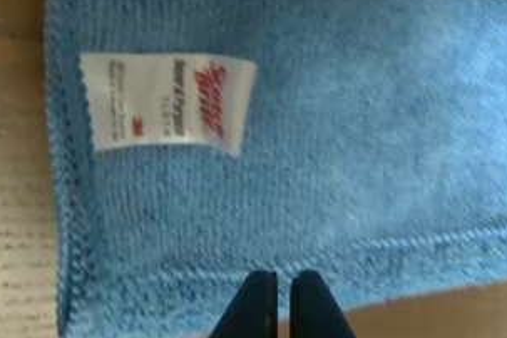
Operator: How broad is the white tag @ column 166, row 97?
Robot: roughly 2.0 cm
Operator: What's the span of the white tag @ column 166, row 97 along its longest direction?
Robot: roughly 3.4 cm
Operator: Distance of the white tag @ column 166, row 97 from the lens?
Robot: roughly 11.9 cm
